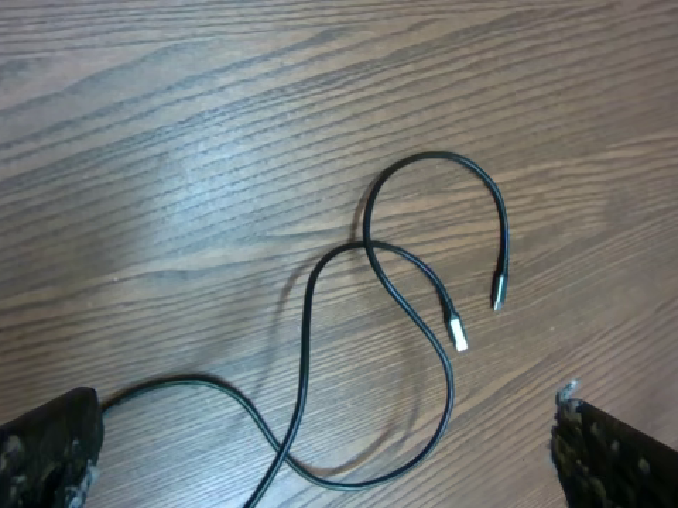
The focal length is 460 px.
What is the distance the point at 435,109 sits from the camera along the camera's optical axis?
0.34 metres

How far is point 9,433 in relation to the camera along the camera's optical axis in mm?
70

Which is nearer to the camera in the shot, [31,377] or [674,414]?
[31,377]

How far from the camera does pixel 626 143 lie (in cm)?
41.5

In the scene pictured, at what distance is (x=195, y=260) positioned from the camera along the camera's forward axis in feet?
0.91

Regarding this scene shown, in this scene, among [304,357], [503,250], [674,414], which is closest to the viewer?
[304,357]

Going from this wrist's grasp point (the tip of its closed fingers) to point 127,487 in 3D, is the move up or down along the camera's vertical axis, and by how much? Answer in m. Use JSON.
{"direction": "down", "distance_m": 0.107}

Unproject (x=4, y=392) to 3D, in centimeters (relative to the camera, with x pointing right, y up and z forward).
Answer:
(-18.1, -7.5, 24.5)

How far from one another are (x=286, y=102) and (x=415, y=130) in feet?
0.32

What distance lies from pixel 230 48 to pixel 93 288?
0.16 m

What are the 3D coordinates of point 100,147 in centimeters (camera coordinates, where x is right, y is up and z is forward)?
(-13.3, 5.9, 25.4)

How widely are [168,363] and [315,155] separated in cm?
16.0

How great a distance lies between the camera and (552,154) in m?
0.38

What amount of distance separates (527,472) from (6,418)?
39.3 cm

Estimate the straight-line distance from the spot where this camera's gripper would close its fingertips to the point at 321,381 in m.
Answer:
0.23

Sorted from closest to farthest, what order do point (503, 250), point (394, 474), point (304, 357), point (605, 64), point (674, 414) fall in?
point (304, 357) → point (394, 474) → point (503, 250) → point (605, 64) → point (674, 414)

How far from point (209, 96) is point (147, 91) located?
35mm

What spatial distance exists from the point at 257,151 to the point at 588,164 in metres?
0.29

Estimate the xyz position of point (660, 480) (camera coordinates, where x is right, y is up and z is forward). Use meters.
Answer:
(0.047, -0.033, 0.067)

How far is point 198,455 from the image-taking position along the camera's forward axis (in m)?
0.29

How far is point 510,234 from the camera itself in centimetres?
37.1

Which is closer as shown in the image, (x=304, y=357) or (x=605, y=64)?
(x=304, y=357)

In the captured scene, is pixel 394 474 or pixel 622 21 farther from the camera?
pixel 622 21

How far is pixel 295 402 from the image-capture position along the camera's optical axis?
311 mm

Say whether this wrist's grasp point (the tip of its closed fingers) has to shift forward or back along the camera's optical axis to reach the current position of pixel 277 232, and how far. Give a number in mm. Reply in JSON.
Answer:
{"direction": "forward", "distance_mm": 202}

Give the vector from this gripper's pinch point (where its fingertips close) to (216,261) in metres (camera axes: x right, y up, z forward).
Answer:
(-0.074, 0.029, 0.188)

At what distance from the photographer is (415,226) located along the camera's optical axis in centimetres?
33.6
